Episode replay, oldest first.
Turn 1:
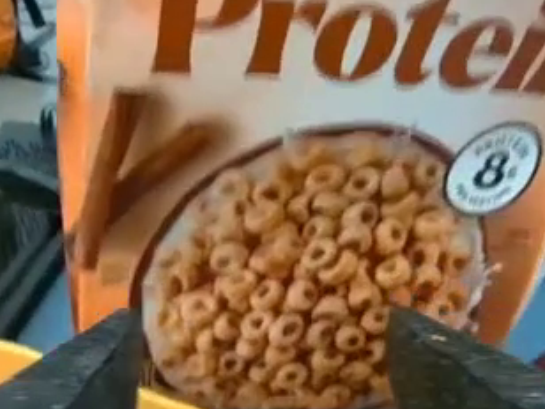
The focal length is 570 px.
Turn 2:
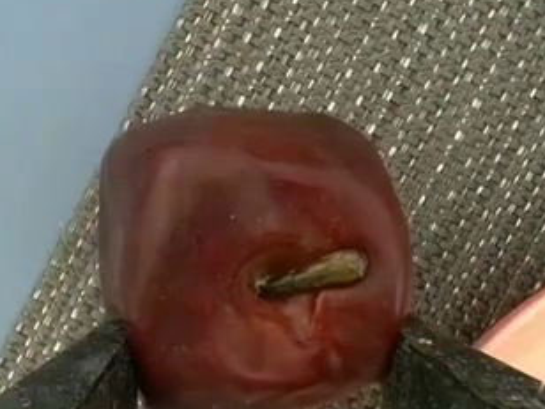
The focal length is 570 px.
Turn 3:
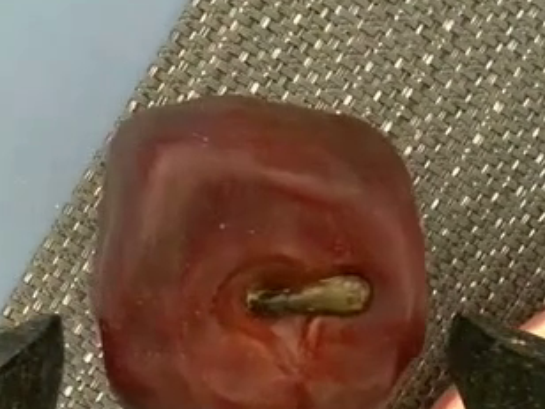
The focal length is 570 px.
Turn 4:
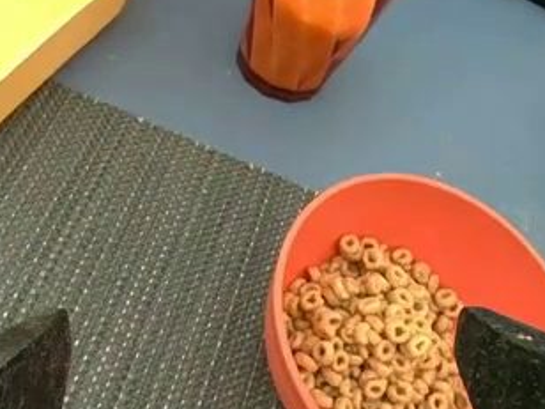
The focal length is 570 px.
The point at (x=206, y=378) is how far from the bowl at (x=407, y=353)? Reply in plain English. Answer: About 9.5 centimetres.
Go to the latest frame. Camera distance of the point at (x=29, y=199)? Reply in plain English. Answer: I'd estimate 28.7 centimetres.
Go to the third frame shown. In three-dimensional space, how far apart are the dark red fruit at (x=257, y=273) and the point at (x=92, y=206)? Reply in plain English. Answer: Approximately 6.4 centimetres.
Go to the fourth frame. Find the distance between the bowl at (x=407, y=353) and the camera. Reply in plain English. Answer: The depth is 26.3 centimetres.
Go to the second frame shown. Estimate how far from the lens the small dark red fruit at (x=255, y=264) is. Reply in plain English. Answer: 8.7 centimetres from the camera.
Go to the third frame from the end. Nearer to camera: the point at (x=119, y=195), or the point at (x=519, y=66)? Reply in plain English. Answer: I'd say the point at (x=119, y=195).
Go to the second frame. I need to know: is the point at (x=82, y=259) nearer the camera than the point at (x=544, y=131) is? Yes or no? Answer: yes
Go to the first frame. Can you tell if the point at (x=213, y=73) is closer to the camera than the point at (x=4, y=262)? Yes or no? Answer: yes
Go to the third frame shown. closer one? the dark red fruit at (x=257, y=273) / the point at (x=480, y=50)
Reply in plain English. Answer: The dark red fruit at (x=257, y=273) is nearer.
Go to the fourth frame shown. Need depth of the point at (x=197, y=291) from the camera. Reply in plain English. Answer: 29.4 centimetres, roughly.
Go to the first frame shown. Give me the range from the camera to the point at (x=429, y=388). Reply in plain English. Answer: About 9.2 centimetres from the camera.
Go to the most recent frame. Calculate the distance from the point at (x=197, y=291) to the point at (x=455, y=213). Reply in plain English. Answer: Around 13.7 centimetres, point to point.
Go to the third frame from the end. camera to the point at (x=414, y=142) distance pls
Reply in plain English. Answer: The point at (x=414, y=142) sits about 15.2 centimetres away.
